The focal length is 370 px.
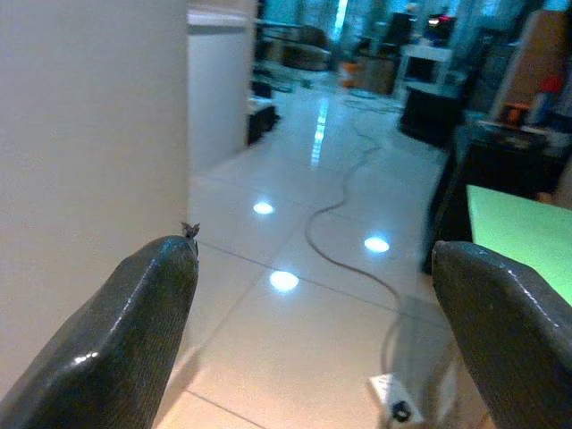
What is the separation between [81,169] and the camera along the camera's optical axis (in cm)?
40.1

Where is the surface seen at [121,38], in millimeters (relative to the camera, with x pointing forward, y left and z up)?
(393, 185, 197)

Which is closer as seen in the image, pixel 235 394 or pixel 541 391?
pixel 541 391

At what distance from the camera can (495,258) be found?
7.9 cm

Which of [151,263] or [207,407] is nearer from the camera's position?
[151,263]

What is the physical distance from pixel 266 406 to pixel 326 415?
0.478 ft

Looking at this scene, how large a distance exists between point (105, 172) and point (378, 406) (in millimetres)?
839

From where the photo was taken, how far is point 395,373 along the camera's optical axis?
3.268 ft

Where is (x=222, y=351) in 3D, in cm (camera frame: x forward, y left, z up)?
(97.8, 18.2, -36.4)

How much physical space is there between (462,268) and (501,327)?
0.018 metres

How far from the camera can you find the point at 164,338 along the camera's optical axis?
7.7cm

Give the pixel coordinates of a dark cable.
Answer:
[344, 201]

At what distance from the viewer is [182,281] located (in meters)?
0.089

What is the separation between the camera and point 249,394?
88.7 centimetres

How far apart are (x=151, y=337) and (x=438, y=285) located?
73 millimetres

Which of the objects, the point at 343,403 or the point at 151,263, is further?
the point at 343,403

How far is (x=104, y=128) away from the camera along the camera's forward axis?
1.357 feet

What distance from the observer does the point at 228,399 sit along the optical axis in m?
0.872
